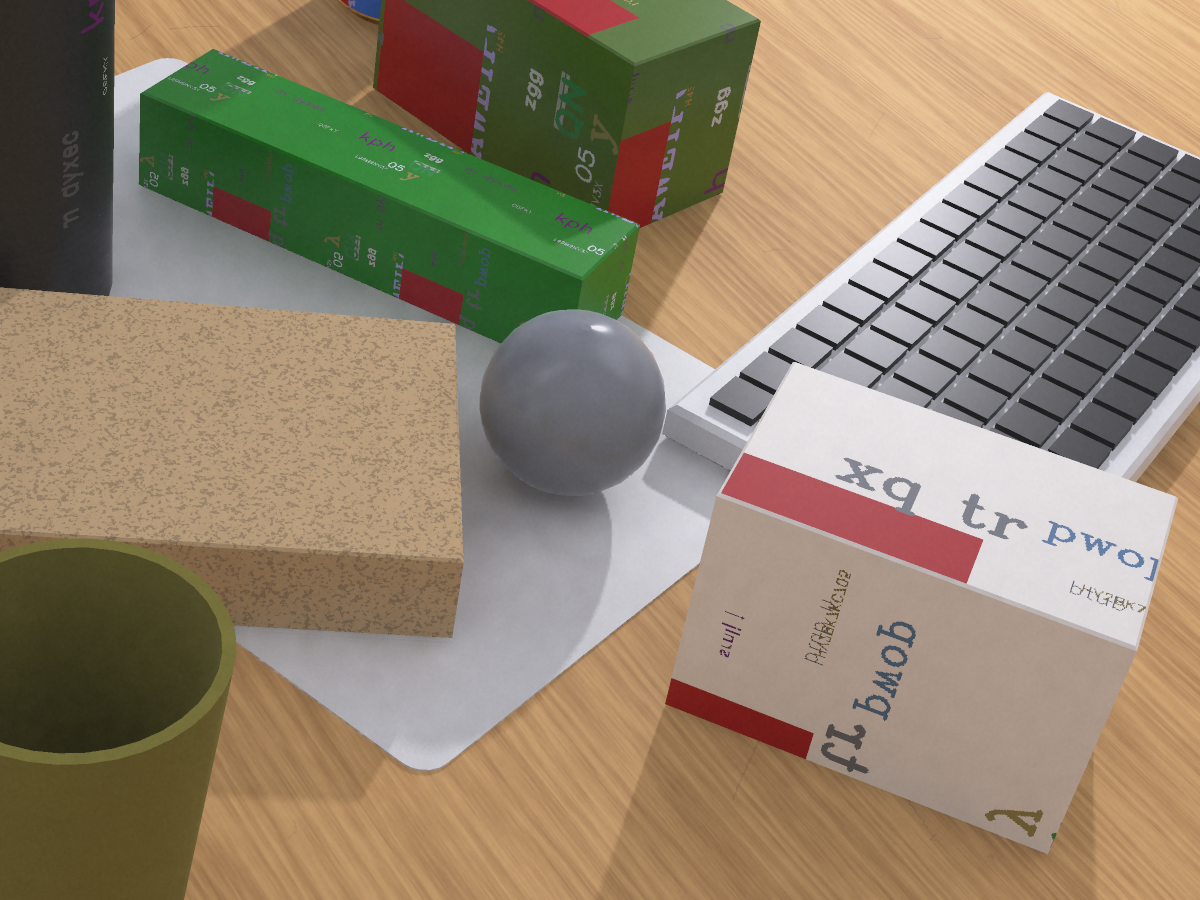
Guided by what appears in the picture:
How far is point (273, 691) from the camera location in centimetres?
56.3

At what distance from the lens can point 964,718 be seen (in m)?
0.54

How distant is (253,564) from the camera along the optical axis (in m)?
0.56

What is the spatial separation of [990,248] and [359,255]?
232mm

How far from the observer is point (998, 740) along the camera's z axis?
543mm

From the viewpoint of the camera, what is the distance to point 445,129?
79.6 cm

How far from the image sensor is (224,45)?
0.83 m

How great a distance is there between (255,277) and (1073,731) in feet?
1.06

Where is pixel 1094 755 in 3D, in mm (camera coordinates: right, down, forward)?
(141, 87, 592)

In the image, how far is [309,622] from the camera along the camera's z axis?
0.58 m

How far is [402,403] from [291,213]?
0.12 m

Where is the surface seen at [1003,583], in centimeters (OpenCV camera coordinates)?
(10.1, 3.3, 52.2)

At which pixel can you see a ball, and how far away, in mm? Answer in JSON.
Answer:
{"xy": [572, 402], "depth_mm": 606}

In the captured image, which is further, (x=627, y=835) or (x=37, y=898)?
(x=627, y=835)

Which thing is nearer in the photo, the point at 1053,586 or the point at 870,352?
the point at 1053,586

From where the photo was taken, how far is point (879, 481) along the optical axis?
21.52 inches

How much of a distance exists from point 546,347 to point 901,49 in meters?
0.37
